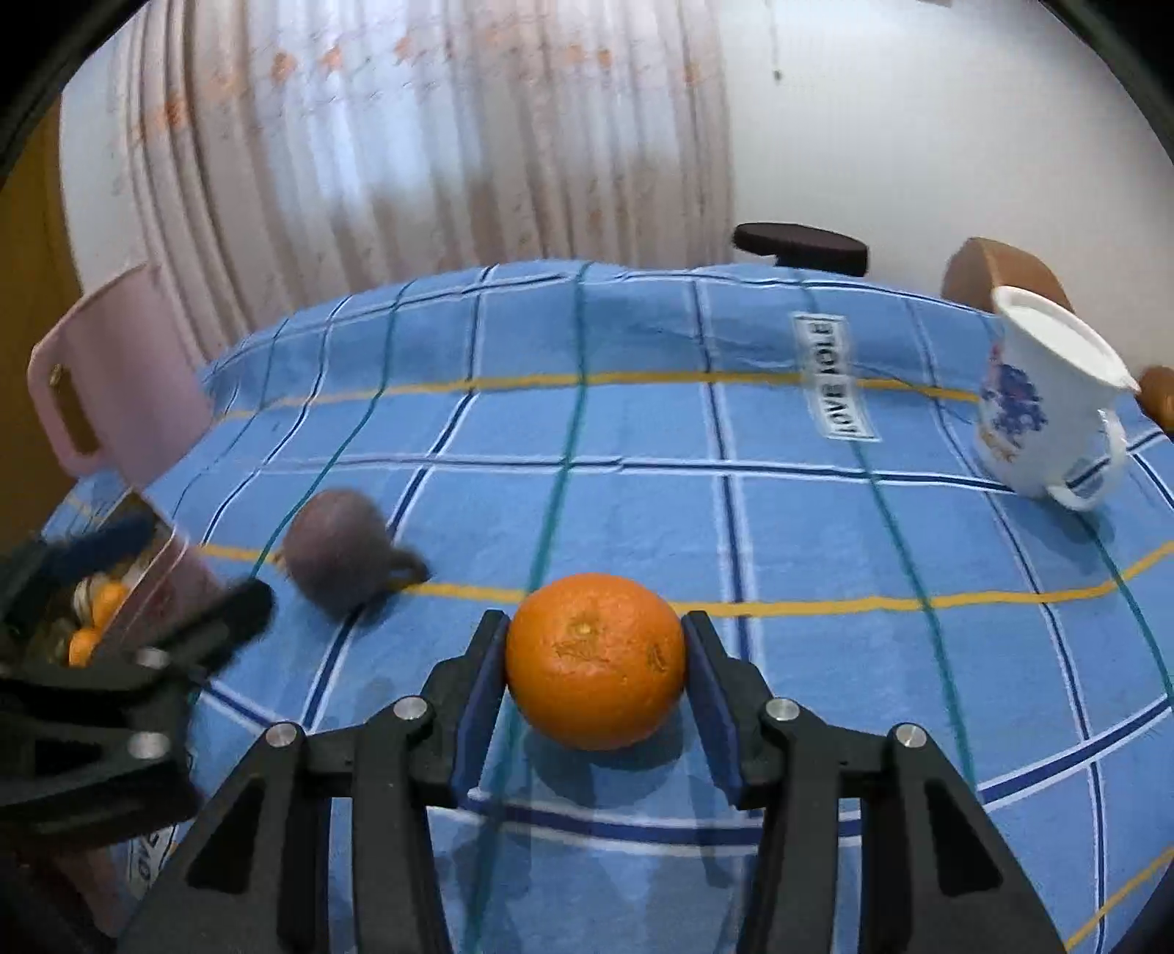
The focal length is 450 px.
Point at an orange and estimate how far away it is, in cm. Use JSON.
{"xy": [593, 643], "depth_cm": 9.7}
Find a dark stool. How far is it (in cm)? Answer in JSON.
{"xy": [800, 246], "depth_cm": 145.3}
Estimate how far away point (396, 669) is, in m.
0.147
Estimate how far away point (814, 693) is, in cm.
12.2
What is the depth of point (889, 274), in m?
1.666
